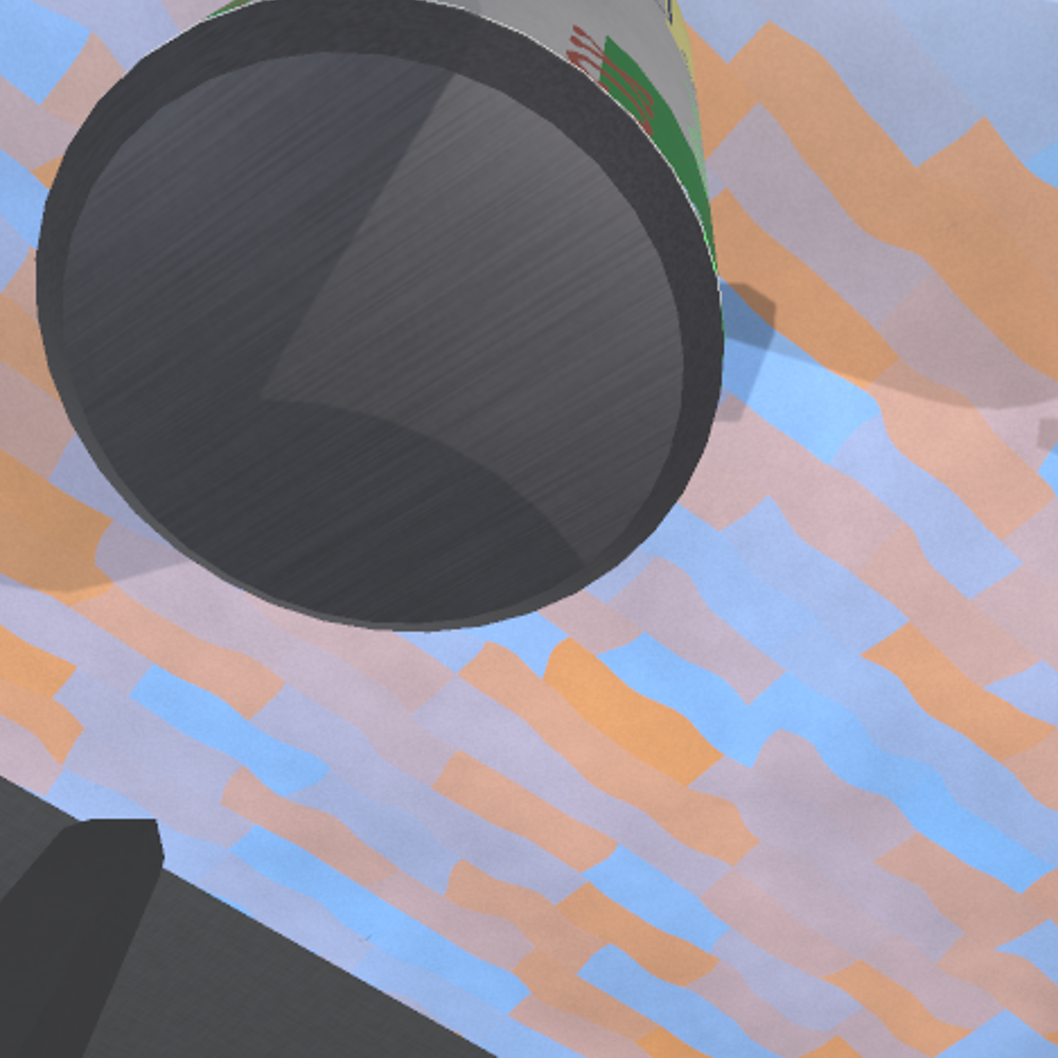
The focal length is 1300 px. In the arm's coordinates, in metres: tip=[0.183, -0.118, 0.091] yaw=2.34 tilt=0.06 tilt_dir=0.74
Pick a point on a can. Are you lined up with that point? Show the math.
Can: at (395, 289)
Spot straight below the gripper: (654, 234)
Error right in the picture ≈ -0.024 m
Error up in the picture ≈ 0.036 m, ignoring height (the point only appears below the landing spot because of the viewpoint)
Picture right, in the arm's axes = (cos(yaw), sin(yaw)) = (cos(2.34), sin(2.34)) = (-0.696, 0.718)
Picture up, in the arm's axes = (-sin(yaw), cos(yaw)) = (-0.718, -0.696)
Move = error right * picture right + error up * picture up = -0.024 * (-0.696, 0.718) + 0.036 * (-0.718, -0.696) = (-0.009, -0.042) m
Target = tip + move = (0.183, -0.118) + (-0.009, -0.042) = (0.174, -0.160) m
Length of the move = sqrt((-0.009)^2 + (-0.042)^2) = 0.043 m
Lined up (within 0.02 m)? 0.043 >= 0.02, so no
